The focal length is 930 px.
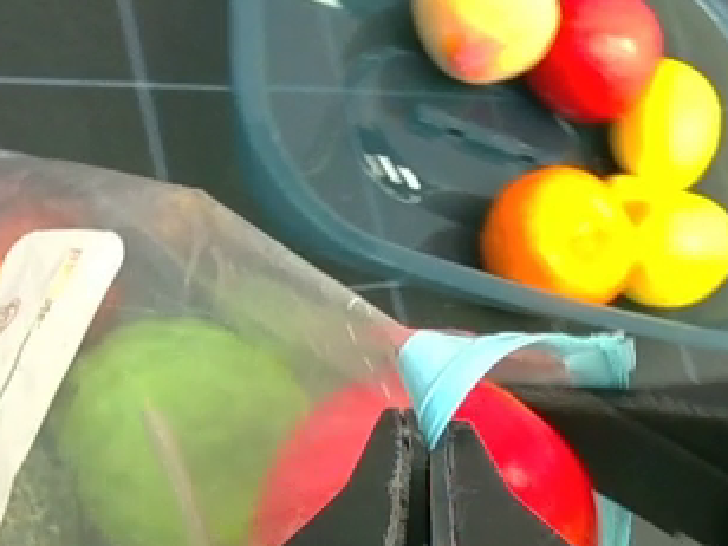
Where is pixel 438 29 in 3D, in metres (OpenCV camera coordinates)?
(0.040, -0.129, 0.500)

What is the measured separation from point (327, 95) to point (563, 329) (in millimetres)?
182

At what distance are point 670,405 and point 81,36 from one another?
0.33 metres

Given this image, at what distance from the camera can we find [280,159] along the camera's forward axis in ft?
1.22

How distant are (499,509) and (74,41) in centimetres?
38.4

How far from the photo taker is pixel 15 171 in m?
0.39

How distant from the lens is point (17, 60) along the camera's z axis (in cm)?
41.5

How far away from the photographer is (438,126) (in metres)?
0.52

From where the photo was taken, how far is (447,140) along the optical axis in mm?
525

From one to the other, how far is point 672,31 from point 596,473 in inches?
16.92

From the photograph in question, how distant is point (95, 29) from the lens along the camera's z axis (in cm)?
43.9

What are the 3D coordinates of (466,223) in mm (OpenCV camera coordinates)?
(57, -27, 513)

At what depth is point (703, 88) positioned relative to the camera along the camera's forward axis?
566mm

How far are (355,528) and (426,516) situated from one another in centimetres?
1.1

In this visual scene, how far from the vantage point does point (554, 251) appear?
1.512 ft

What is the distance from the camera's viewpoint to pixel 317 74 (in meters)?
0.49

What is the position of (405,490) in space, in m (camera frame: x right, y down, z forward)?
(0.005, 0.026, 0.109)

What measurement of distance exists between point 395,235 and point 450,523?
1.289 ft
